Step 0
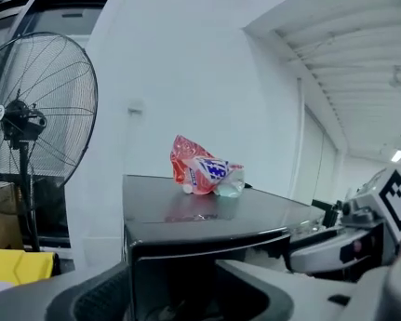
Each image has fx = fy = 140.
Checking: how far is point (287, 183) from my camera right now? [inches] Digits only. 67.3
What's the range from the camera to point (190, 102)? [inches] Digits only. 38.4
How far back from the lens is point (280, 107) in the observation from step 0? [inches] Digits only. 61.1
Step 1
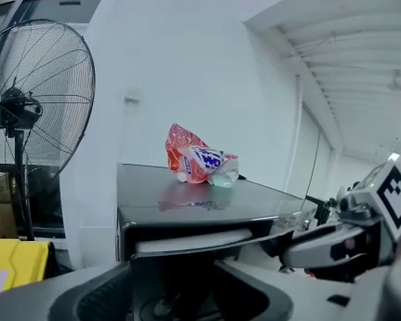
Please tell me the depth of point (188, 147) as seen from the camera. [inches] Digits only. 15.6
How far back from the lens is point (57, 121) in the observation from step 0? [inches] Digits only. 20.7
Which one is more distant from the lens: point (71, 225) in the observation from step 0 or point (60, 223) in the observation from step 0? point (60, 223) in the observation from step 0
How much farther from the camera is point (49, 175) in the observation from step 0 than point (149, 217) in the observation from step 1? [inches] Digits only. 23.1
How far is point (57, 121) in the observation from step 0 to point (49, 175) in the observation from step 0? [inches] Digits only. 21.0
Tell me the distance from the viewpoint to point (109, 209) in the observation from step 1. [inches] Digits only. 28.1
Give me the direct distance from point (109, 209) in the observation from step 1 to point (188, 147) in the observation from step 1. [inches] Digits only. 27.6
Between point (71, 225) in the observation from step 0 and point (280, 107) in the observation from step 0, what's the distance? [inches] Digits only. 85.8
